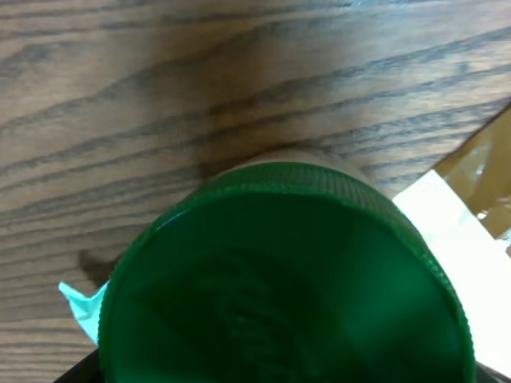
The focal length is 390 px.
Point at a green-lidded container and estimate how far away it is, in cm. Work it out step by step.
Location: (284, 326)
Edges: (106, 294), (454, 294)
Span in the image = 454 - 106 = 348 px
Real span: about 6.0 cm
Distance = focal length * real span / span in the image = 390 * 6.0 / 348 = 6.7 cm
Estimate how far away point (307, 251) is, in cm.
6.6
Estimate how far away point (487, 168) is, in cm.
13.5
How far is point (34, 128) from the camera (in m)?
0.15
